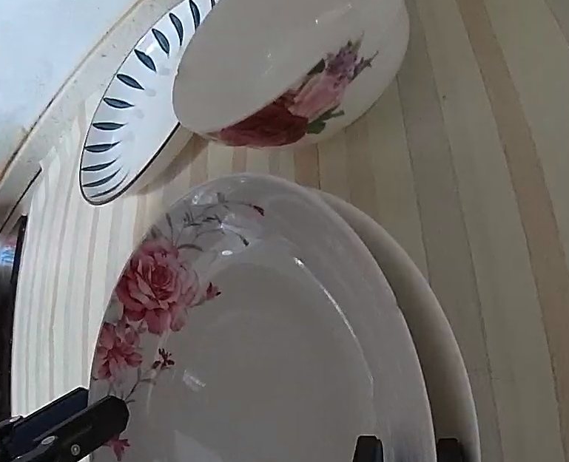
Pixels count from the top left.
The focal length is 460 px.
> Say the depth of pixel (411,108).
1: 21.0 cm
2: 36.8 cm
1
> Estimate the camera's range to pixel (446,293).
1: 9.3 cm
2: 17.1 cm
2
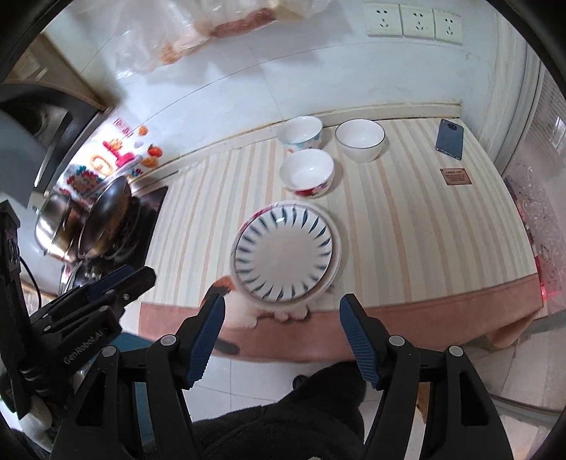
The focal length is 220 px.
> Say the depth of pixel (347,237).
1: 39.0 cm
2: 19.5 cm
1
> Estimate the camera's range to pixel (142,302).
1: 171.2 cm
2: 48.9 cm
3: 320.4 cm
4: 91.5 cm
2
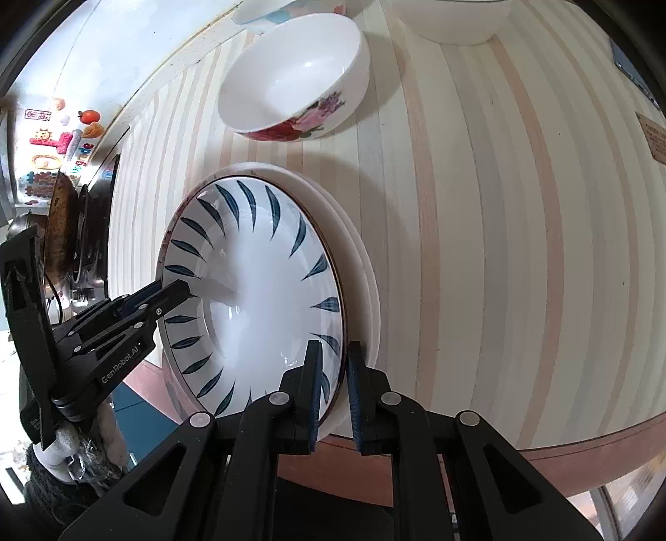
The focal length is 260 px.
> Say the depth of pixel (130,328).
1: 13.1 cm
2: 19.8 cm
1
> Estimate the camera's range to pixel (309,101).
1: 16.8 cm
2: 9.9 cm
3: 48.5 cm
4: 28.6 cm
1
